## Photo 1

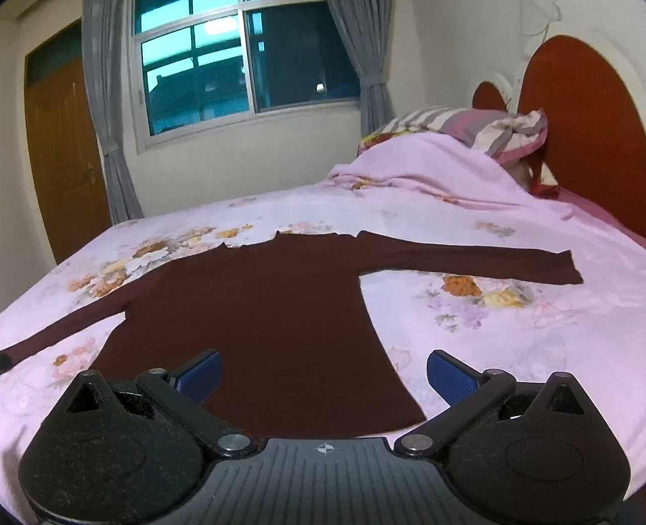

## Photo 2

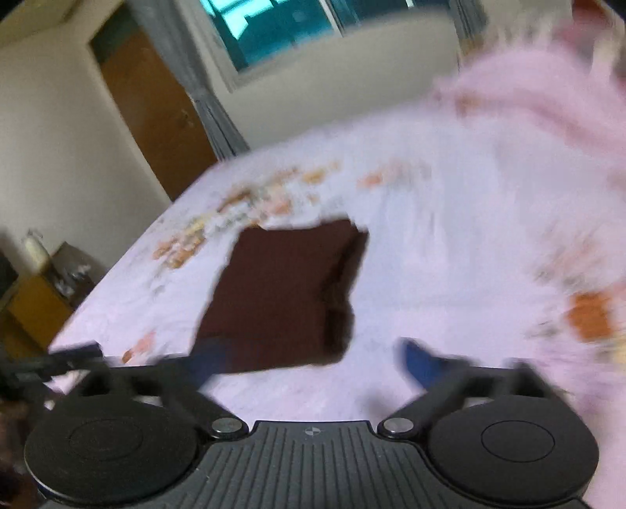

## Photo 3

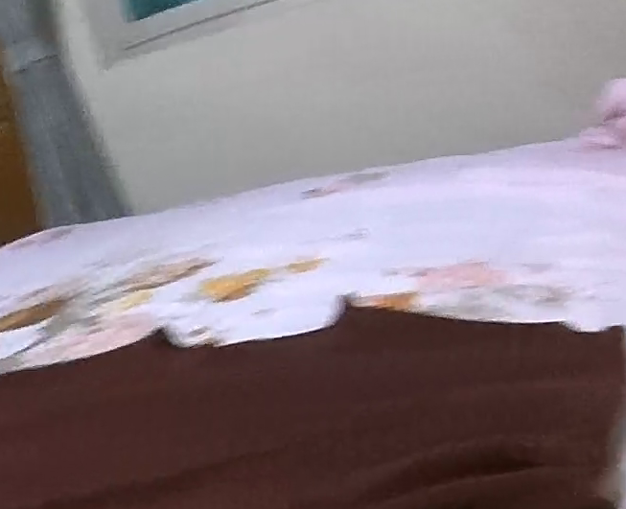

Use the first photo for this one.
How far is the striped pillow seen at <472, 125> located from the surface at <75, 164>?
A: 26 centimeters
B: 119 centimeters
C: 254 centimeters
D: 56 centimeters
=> C
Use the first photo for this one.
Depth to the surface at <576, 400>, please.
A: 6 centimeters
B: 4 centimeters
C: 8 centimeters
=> A
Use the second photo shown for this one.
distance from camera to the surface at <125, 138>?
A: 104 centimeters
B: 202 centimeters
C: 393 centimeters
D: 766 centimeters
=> B
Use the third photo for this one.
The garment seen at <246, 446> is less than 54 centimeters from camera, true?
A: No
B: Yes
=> B
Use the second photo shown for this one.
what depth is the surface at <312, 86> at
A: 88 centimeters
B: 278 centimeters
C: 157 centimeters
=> C
